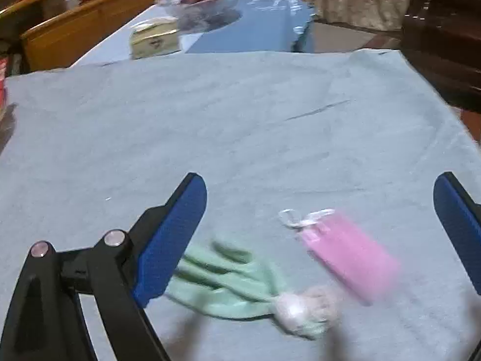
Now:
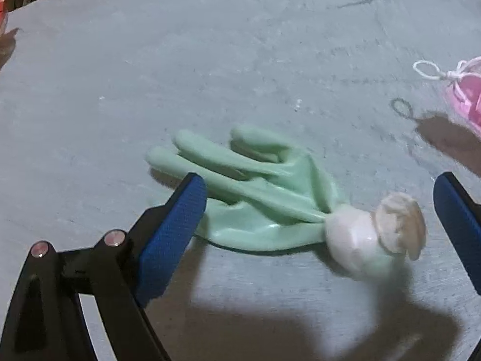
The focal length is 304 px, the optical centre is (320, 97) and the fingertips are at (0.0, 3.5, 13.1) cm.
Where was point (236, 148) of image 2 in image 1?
[215, 250]
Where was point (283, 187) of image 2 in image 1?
[247, 278]
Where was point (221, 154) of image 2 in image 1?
[204, 256]
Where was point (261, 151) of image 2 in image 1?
[232, 253]
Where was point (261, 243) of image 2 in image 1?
[235, 313]
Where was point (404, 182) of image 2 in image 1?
[333, 275]
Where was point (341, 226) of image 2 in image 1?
[283, 304]
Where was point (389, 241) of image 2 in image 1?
[315, 314]
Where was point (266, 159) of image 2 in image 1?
[235, 259]
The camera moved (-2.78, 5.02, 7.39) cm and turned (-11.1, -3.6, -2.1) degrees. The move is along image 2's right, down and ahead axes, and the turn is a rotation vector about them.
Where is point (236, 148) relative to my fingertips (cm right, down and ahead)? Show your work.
Same point in image 1: (215, 250)
Lens distortion: too large to triangulate
Depth by eye: about 18.1 cm
Right of the camera: about -5.2 cm
Down from the camera: about 3.2 cm
Offset = (right, down, depth) - fingertips = (-5.2, 3.2, 18.1) - (0.0, 3.5, 13.1) = (-5.2, -0.3, 5.0) cm
Between the fingers? no
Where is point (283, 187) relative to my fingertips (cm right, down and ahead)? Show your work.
Same point in image 1: (247, 278)
Lens distortion: too large to triangulate
Depth by eye: about 14.8 cm
Right of the camera: about -1.9 cm
Down from the camera: about 4.6 cm
Offset = (right, down, depth) - fingertips = (-1.9, 4.6, 14.8) - (0.0, 3.5, 13.1) = (-1.9, 1.1, 1.7) cm
Between the fingers? maybe
